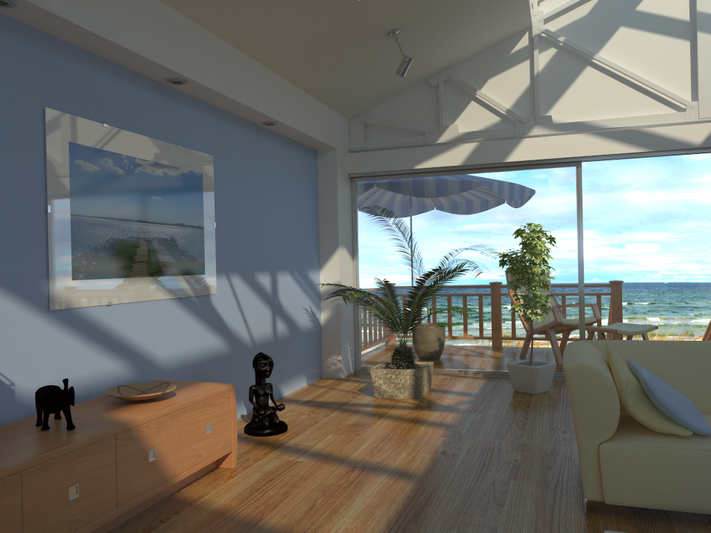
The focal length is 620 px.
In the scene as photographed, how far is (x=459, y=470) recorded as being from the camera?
10.6 ft

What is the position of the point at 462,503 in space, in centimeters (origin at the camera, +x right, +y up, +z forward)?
(48, -107, 278)

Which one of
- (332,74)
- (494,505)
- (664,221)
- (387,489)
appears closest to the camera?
(494,505)

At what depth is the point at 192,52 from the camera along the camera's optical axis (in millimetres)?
3631

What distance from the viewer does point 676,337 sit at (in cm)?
1118

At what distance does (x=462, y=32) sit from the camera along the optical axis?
5.23 metres

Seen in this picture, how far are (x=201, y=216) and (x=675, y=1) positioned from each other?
14.5ft

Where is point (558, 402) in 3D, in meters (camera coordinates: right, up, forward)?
(1.55, -1.04, 4.69)

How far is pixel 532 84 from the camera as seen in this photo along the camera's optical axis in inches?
223

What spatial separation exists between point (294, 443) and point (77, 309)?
1.52m

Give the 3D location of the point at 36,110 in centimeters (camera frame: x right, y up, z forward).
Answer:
(-145, 71, 280)

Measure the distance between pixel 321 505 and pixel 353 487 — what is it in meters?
0.26

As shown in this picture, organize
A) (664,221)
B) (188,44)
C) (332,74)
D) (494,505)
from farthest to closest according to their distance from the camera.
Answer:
(664,221)
(332,74)
(188,44)
(494,505)

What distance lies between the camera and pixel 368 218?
6.23 m

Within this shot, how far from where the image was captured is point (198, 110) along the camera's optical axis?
4036 mm

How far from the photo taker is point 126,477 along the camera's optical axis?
253 centimetres

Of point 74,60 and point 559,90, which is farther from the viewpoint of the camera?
point 559,90

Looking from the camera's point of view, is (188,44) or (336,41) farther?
(336,41)

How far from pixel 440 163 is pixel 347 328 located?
184 cm

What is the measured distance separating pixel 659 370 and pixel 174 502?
245cm

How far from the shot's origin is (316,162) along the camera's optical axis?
592 centimetres

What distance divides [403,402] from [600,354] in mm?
2038

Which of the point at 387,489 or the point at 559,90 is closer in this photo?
the point at 387,489
